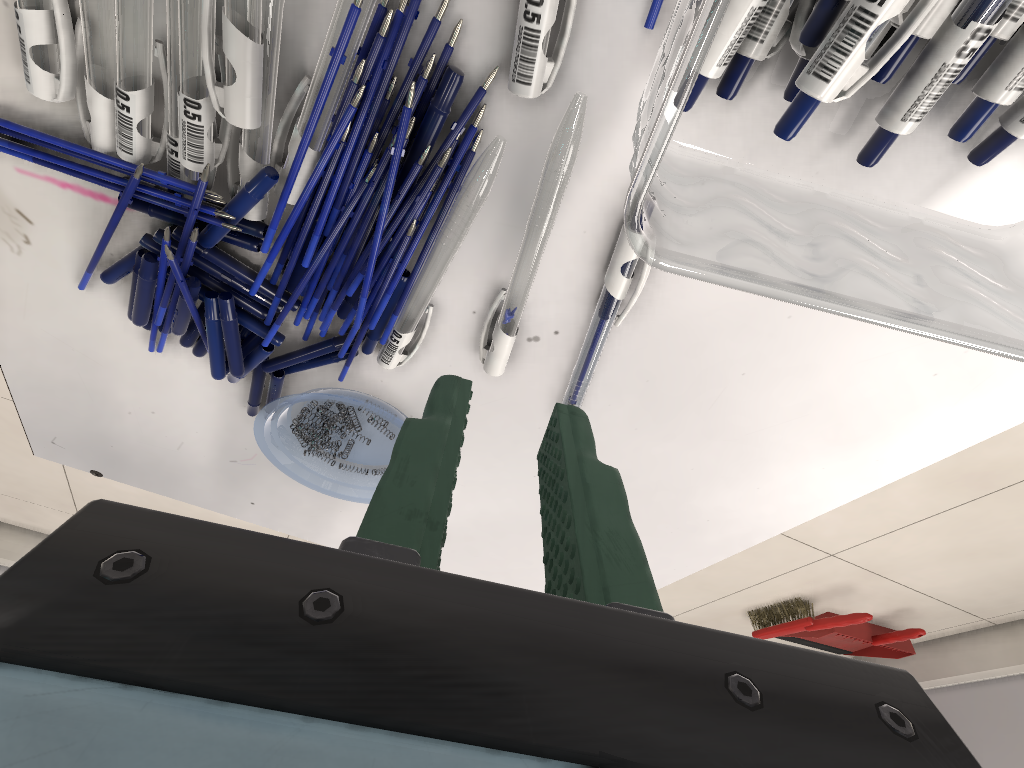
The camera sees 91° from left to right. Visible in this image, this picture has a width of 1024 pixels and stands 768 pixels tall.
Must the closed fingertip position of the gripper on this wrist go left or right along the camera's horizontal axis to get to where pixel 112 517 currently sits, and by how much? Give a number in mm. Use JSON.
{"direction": "left", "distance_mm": 44}

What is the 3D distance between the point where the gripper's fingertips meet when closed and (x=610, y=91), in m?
0.113

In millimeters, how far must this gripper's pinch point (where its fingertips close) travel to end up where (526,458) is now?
170

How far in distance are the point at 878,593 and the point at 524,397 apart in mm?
1266

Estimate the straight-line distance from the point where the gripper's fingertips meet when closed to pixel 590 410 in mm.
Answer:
134

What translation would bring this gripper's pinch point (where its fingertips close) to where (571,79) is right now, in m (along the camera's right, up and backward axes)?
(0.021, 0.110, -0.011)

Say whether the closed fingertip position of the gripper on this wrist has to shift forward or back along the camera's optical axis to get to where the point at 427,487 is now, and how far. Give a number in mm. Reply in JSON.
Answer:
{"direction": "back", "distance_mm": 56}

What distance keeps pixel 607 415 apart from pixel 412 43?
194 millimetres

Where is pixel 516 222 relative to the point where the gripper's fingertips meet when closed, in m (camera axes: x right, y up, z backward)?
(0.004, 0.076, -0.050)

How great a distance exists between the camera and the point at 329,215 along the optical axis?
0.203 m

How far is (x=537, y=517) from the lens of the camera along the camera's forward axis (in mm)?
370

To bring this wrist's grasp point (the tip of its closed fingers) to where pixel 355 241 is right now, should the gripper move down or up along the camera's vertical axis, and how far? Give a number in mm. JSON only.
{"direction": "up", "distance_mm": 70}

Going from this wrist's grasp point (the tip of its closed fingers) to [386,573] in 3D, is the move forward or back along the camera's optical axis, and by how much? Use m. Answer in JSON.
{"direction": "back", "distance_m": 0.092}

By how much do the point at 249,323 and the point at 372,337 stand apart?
0.058 meters

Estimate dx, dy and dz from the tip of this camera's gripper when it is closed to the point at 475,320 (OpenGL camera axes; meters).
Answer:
(-0.016, 0.041, -0.089)

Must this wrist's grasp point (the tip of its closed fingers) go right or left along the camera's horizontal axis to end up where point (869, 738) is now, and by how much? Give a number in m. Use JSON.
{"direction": "right", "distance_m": 0.044}

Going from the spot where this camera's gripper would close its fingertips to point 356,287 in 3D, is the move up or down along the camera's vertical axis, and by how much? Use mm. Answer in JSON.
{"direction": "up", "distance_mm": 53}

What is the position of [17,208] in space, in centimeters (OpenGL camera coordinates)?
(-22.1, 7.8, -22.3)

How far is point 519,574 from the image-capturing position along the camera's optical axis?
1.463ft

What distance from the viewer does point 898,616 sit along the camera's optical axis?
3.929 ft
